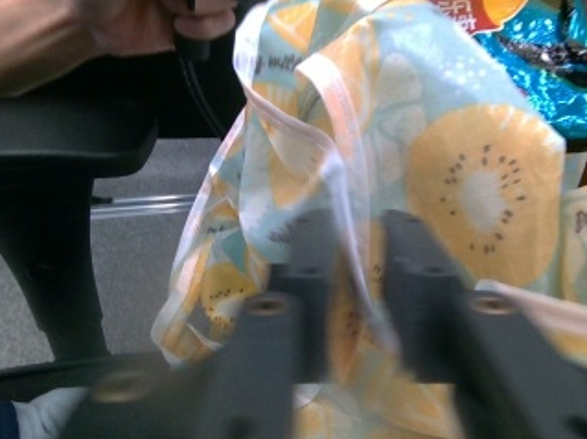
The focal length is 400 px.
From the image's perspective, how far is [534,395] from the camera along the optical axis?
4.8 cm

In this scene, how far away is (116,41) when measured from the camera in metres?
0.285

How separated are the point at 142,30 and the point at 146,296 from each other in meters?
0.926

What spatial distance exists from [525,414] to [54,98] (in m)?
0.349

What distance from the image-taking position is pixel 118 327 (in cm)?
102.7

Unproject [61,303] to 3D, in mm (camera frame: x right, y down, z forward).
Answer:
(-226, 83, 405)

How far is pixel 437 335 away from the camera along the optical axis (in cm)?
7.5

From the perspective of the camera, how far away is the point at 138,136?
293 millimetres

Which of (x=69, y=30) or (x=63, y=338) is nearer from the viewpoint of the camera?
(x=69, y=30)

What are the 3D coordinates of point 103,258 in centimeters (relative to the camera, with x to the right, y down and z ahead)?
(-55.1, 11.3, 120.4)

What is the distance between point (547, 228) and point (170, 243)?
121.8cm

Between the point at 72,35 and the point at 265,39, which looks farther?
the point at 72,35

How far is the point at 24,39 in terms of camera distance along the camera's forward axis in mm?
285

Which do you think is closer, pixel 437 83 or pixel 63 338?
pixel 437 83

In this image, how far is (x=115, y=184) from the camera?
57.41 inches

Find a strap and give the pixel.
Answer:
(348, 208)

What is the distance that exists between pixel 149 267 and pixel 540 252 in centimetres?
117.5

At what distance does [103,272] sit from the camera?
3.810 feet
